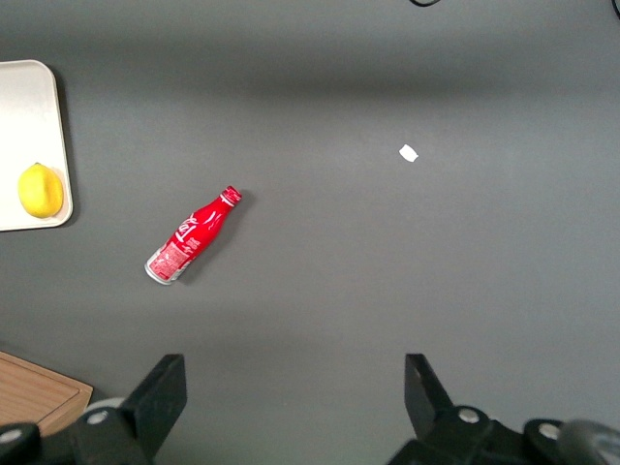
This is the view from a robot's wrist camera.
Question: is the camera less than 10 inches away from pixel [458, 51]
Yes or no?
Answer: no

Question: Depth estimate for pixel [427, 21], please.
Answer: about 21.9 inches

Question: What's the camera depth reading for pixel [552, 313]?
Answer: about 24.0 inches

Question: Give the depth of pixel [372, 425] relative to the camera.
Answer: about 25.0 inches

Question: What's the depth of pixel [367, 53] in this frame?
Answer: about 22.1 inches

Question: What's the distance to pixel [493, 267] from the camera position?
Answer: about 23.6 inches

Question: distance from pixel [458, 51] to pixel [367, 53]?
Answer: about 5.2 inches

